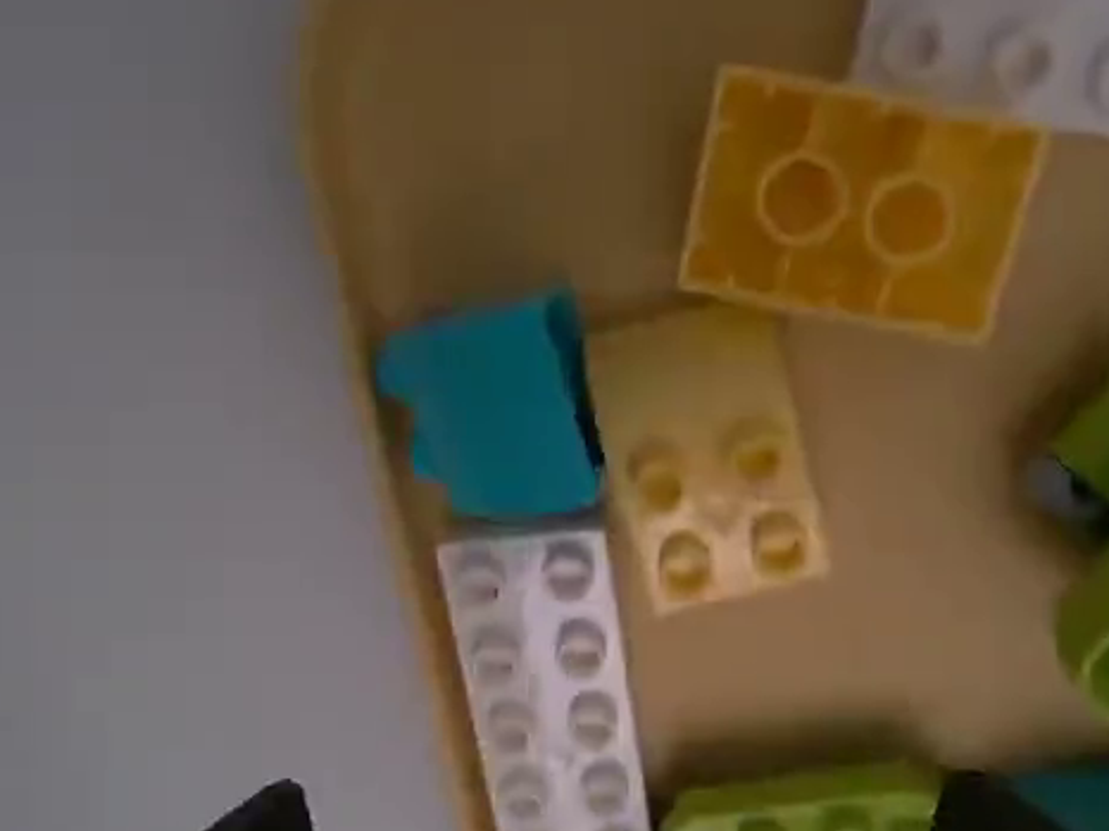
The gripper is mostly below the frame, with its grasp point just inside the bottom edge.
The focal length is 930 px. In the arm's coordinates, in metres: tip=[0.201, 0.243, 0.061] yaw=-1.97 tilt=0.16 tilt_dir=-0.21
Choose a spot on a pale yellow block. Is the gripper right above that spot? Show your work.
Pale yellow block: pixel (705, 455)
Spot straight below the gripper: (640, 574)
Offset right in the picture ≈ 0.011 m
Offset up in the picture ≈ 0.021 m
Picture right, in the arm's axes = (cos(yaw), sin(yaw)) = (cos(-1.97), sin(-1.97)) = (-0.389, -0.921)
Picture up, in the arm's axes = (-sin(yaw), cos(yaw)) = (0.921, -0.389)
Move = offset right × picture right + offset up × picture up = 0.011 × (-0.389, -0.921) + 0.021 × (0.921, -0.389) = (0.015, -0.018) m
Target = tip + move = (0.201, 0.243) + (0.015, -0.018) = (0.216, 0.225) m
Distance to move = √(0.015² + (-0.018)²) = 0.023 m
Lined up (within 0.02 m)? 0.023 ≥ 0.02, so no
